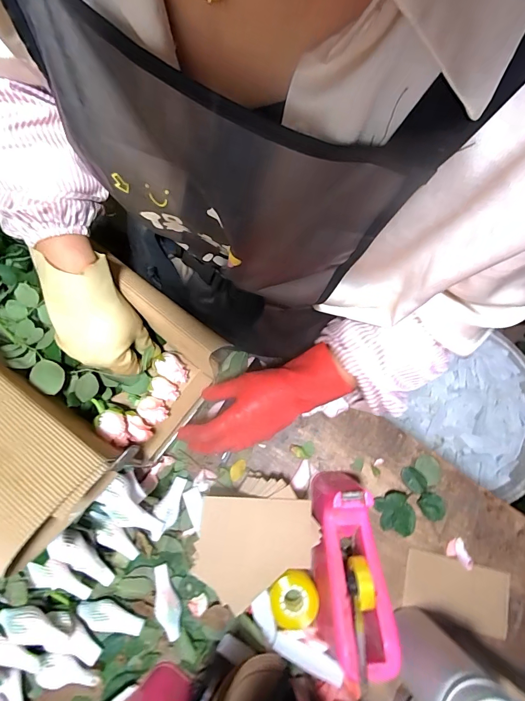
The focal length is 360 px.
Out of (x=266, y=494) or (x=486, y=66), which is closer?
(x=486, y=66)

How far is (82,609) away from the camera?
44.9 centimetres

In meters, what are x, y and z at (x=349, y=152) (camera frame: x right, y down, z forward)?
(0.044, -0.100, 0.181)

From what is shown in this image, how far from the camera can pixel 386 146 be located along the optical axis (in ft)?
0.58

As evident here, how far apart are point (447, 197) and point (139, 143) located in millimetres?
181

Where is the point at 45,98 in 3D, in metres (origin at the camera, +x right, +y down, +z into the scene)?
(-0.193, -0.223, 0.318)

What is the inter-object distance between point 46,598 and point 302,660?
34.1 cm

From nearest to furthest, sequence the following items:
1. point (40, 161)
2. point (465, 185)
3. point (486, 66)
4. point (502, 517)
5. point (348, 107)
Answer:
point (486, 66)
point (348, 107)
point (465, 185)
point (40, 161)
point (502, 517)

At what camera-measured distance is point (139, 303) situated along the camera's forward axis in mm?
409

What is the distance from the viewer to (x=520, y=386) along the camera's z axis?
3.457 feet

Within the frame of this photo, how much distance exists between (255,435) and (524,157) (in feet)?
1.14

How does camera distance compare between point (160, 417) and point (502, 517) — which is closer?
point (160, 417)

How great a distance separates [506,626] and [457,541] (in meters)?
0.11

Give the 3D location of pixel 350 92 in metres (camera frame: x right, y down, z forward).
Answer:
(0.039, -0.115, 0.159)

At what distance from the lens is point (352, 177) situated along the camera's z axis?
0.19m

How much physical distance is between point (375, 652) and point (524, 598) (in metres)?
0.26

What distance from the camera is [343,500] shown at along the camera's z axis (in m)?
0.42

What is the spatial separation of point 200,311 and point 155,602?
1.228 ft

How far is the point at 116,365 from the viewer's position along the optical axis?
0.41m

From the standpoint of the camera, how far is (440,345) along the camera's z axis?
1.147 ft

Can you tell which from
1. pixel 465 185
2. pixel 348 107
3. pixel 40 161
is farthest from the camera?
pixel 40 161

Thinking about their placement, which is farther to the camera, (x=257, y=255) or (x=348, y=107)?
(x=257, y=255)

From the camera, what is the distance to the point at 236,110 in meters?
0.17
